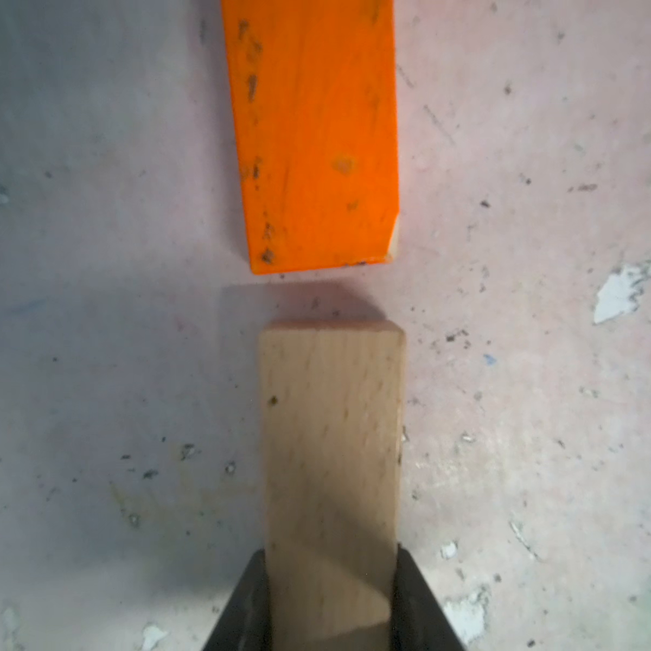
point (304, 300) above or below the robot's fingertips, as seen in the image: above
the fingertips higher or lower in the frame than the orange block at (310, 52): lower
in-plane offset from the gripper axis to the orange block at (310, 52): 0.1 inches to the left, then 4.0 inches up
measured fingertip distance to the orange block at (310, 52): 4.0 inches
